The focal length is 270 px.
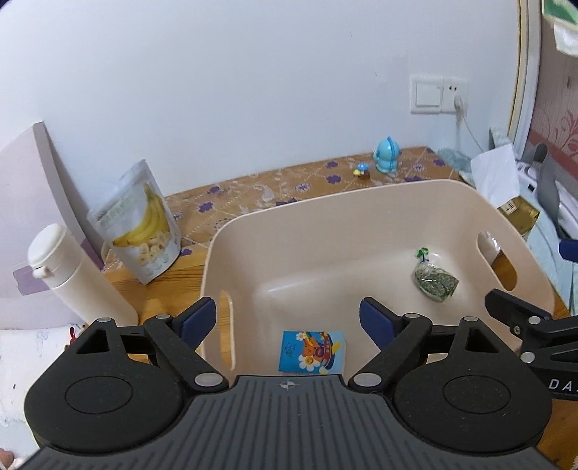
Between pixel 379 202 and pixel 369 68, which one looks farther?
pixel 369 68

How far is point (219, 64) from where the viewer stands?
1.279ft

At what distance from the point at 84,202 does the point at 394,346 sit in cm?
67.8

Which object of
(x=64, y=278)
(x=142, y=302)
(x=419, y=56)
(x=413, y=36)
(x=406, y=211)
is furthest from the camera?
(x=419, y=56)

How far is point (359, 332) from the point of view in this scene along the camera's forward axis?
10.94 inches

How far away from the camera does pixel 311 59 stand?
41.1 cm

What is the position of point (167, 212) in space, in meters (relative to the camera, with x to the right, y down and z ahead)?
(-0.191, -0.039, 0.396)

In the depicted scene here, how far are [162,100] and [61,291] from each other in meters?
0.368

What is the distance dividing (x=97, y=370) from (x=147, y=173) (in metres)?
0.362

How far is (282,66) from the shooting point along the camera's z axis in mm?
413

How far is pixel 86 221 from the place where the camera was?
50.5 cm

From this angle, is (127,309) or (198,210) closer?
(127,309)

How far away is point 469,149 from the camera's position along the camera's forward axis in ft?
1.933

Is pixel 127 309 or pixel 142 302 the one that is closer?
pixel 127 309

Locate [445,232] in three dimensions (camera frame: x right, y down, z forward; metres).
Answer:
(0.202, -0.006, 0.303)

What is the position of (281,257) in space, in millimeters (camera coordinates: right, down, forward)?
(-8, 24, 310)

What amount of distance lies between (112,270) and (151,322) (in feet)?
1.351

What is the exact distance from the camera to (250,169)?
546mm

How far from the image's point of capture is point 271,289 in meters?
0.332

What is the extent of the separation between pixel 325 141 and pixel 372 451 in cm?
55.1

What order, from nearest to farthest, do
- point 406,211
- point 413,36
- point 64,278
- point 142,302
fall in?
point 64,278, point 406,211, point 142,302, point 413,36

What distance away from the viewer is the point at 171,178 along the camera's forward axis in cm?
52.4

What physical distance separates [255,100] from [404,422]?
507mm
